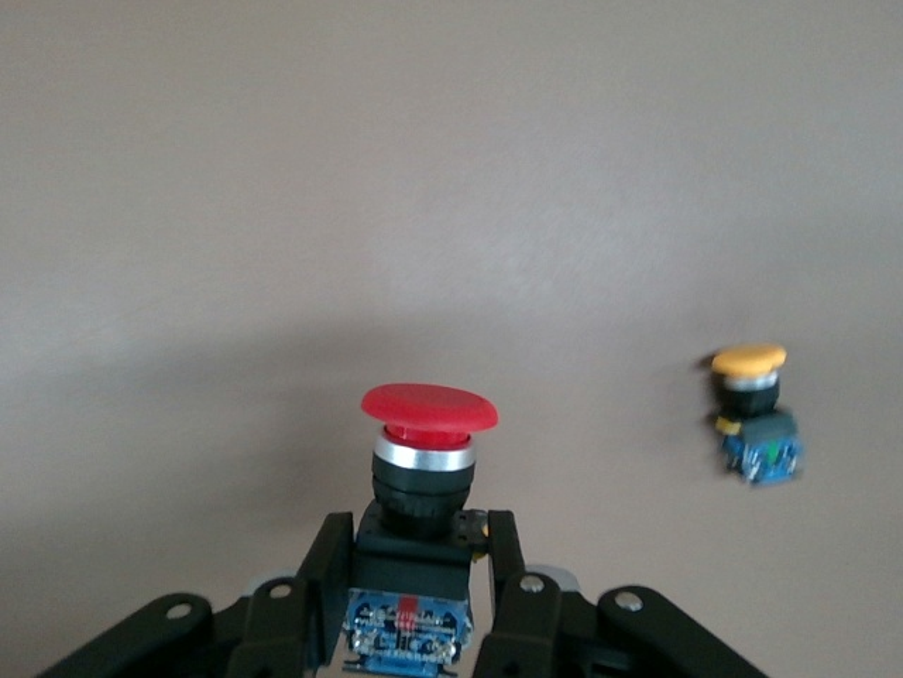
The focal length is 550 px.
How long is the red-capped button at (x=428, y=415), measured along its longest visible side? 0.037 m
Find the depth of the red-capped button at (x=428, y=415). 0.149 m
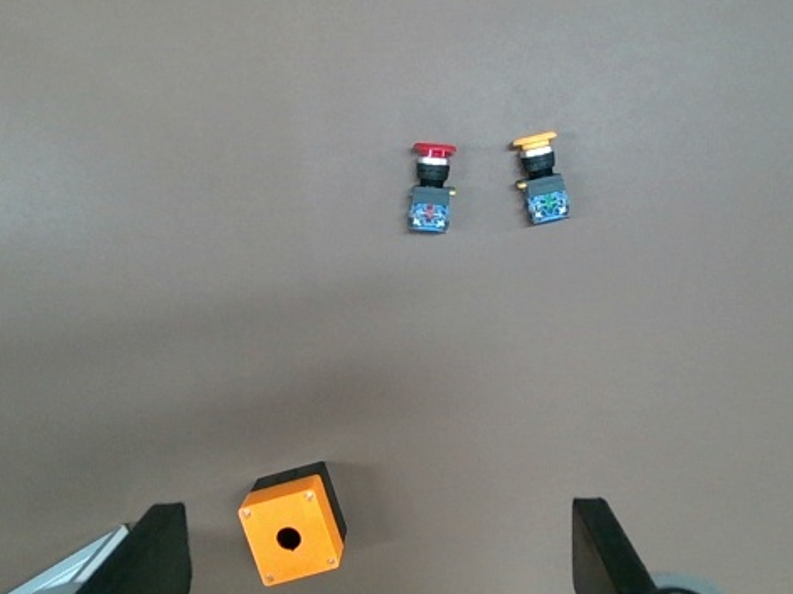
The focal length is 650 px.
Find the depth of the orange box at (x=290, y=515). 0.573 m
